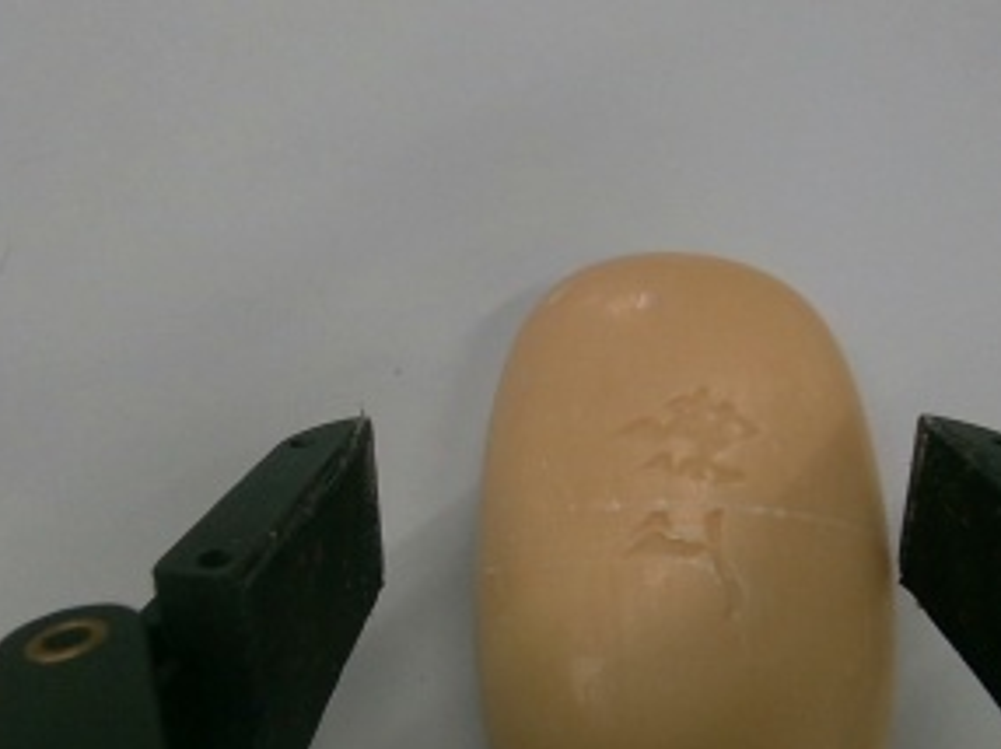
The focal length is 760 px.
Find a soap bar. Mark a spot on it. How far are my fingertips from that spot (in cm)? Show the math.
Where the fingertips would meet: pixel (628, 470), depth ≈ 11.4 cm
Soap bar: pixel (684, 582), depth ≈ 9.4 cm
Forward = object depth - fingertip depth = 9.4 - 11.4 = -2.0 cm
Right of the fingertips ≈ 0.5 cm
Down from the fingertips ≈ 1.3 cm
Straight-line distance = sqrt(forward^2 + right^2 + down^2) = sqrt((-2.0)^2 + 0.5^2 + 1.3^2) = 2.4 cm
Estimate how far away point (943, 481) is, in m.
0.088
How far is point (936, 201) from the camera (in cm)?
15.2
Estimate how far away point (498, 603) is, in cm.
9.9
